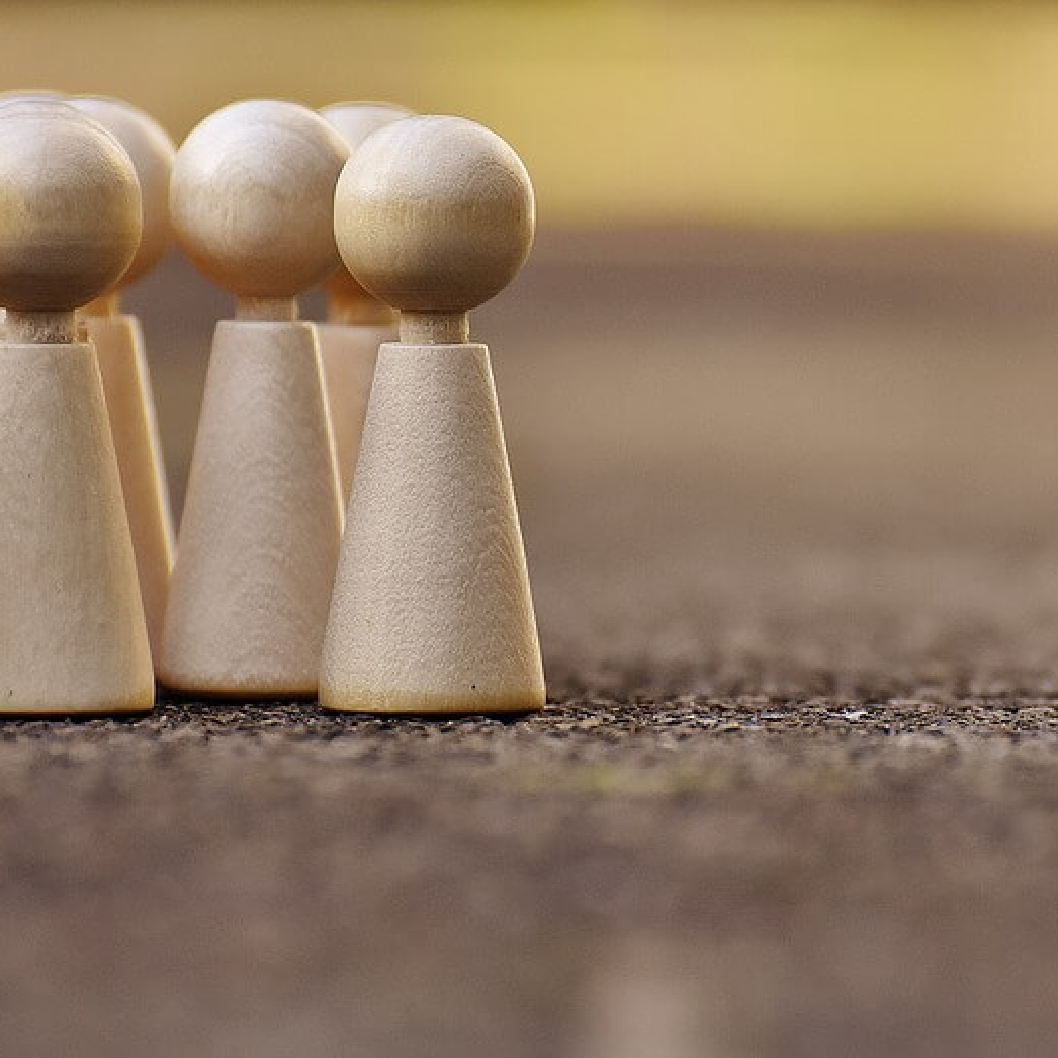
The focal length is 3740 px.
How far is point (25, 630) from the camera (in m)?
0.332
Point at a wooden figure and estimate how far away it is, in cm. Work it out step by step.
Location: (39, 429)
Opposite edges: (39, 102), (39, 715)
Span in pixels = 715 - 102 = 613 px
True span ≈ 5.5 cm
Depth = focal length * true span / span in pixels = 3740 * 5.5 / 613 = 33.6 cm
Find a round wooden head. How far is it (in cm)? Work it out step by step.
Location: (37, 207)
Opposite edges: (7, 106), (69, 310)
Span in pixels = sqrt((69 - 7)^2 + (310 - 106)^2) = 213 px
True span ≈ 1.9 cm
Depth = focal length * true span / span in pixels = 3740 * 1.9 / 213 = 33.4 cm
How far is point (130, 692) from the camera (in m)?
0.335
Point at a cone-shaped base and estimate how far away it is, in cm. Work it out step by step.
Location: (433, 551)
Opposite edges: (429, 713), (433, 344)
Span in pixels = sqrt((433 - 429)^2 + (713 - 344)^2) = 369 px
True span ≈ 3.3 cm
Depth = focal length * true span / span in pixels = 3740 * 3.3 / 369 = 33.4 cm
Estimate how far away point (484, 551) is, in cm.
33.7
